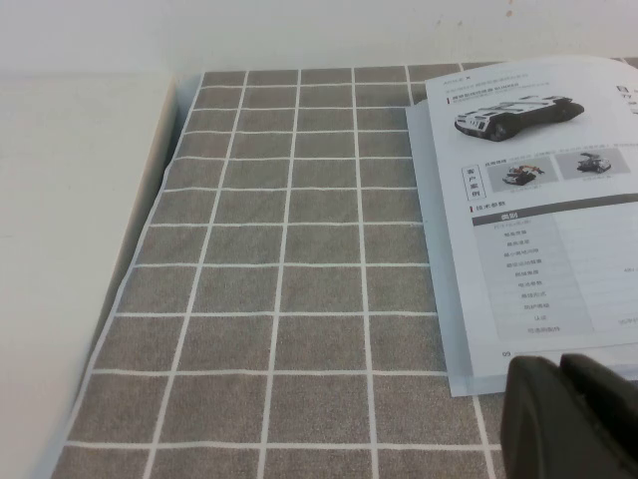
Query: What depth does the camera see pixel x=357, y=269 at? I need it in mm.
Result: 361 millimetres
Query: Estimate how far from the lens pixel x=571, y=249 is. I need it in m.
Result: 0.335 metres
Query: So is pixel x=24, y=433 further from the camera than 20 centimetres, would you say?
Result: Yes
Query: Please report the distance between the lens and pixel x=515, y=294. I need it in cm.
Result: 32.5 centimetres
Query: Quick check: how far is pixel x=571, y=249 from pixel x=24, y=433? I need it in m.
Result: 0.295 metres
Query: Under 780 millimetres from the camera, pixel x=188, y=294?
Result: Yes
